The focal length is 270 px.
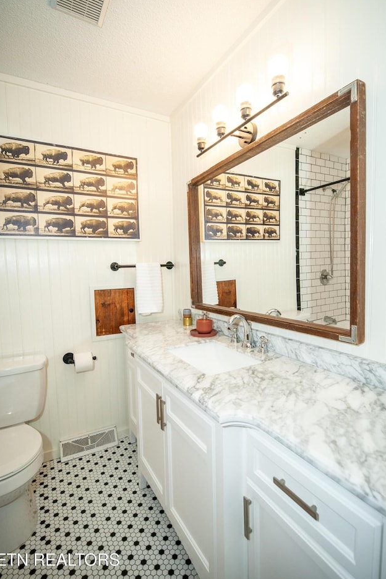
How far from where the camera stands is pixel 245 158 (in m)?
1.46

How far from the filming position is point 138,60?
1.60 meters

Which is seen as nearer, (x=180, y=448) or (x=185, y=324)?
(x=180, y=448)

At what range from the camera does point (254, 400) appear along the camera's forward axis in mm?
872

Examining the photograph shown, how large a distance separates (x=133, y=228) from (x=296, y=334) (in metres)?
1.46

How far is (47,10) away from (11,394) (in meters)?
2.00

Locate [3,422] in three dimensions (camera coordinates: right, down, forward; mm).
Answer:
(-1098, 773, 1555)

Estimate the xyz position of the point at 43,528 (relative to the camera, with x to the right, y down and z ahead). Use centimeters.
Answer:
(-78, 125, 141)

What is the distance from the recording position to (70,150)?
188 cm

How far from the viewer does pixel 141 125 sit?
213 centimetres

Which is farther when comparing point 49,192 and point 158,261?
point 158,261

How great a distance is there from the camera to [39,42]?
4.81 ft

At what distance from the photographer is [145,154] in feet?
7.08

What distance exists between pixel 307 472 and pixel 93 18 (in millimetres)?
2025

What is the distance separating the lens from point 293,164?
122cm

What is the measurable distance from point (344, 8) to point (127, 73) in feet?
4.11

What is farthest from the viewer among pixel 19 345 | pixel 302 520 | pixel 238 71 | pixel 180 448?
pixel 19 345

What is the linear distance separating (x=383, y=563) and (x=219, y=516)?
1.67 ft

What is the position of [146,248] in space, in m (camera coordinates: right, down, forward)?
(-0.38, -0.33, 2.19)

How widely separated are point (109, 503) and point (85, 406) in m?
0.67

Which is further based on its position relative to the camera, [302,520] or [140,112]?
[140,112]

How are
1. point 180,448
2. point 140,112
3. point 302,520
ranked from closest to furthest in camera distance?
point 302,520, point 180,448, point 140,112

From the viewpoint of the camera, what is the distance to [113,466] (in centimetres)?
185
